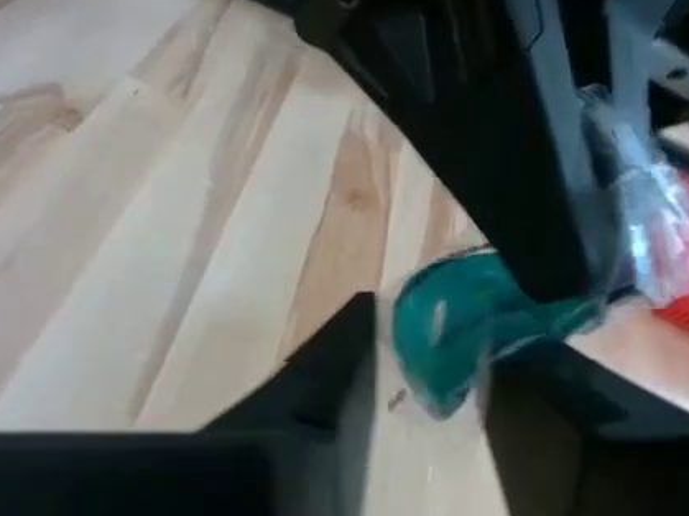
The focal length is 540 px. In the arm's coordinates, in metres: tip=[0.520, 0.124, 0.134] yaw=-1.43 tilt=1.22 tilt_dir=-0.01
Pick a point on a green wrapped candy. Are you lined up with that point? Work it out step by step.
Green wrapped candy: pixel (457, 329)
Going straight down, the gripper lands at: (437, 324)
Gap right in the image ≈ -0.002 m
Gap up in the image ≈ -0.010 m
Image right, in the arm's axes = (cos(yaw), sin(yaw)) = (cos(-1.43), sin(-1.43)) = (0.140, -0.990)
Image up, in the arm's axes = (-sin(yaw), cos(yaw)) = (0.990, 0.140)
Move = gap right × image right + gap up × image up = -0.002 × (0.140, -0.990) + (-0.010) × (0.990, 0.140) = (-0.010, 0.001) m
Goal = tip + move = (0.520, 0.124) + (-0.010, 0.001) = (0.510, 0.125) m
Distance to move = √((-0.010)² + 0.001²) = 0.010 m
Lined up (within 0.02 m)? 0.010 < 0.02, so yes
